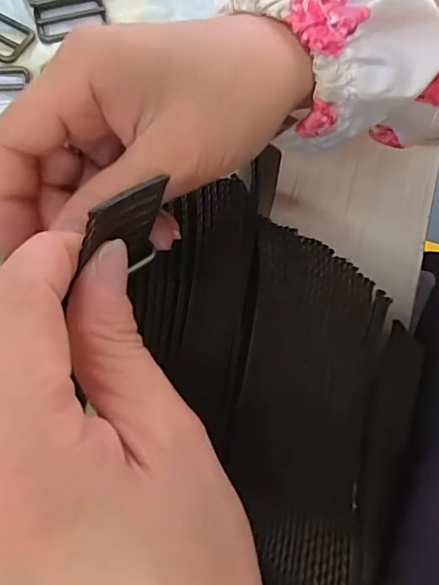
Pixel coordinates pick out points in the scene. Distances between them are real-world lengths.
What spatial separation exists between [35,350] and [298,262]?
0.153 meters

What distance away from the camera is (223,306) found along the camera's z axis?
22.5cm

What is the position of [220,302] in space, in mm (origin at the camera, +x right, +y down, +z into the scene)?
(0, 4, 225)

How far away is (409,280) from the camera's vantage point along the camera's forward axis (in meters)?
0.270

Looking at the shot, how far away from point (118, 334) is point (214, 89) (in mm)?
77

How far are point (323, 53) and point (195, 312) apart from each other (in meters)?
0.117

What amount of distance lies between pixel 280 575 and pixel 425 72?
18.4cm

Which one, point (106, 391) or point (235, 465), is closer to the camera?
point (106, 391)

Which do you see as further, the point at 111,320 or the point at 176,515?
the point at 111,320

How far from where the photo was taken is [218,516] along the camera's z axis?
114 mm

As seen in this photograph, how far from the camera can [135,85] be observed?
0.451 feet

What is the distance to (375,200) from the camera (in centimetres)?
27.7

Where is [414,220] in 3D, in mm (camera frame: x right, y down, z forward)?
(103, -39, 278)

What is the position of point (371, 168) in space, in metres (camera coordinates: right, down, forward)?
(0.082, -0.068, 0.275)

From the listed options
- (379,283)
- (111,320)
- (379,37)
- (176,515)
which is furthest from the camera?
(379,283)

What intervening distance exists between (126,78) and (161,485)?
0.105m

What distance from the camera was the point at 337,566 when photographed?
0.668 ft

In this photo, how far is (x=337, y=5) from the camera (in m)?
0.153

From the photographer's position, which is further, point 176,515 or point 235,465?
point 235,465

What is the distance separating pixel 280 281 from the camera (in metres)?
0.229

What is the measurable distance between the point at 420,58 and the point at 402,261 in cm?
12.8

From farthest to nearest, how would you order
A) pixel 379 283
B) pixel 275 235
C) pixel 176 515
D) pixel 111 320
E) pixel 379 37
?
1. pixel 379 283
2. pixel 275 235
3. pixel 379 37
4. pixel 111 320
5. pixel 176 515

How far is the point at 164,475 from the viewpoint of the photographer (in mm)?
109
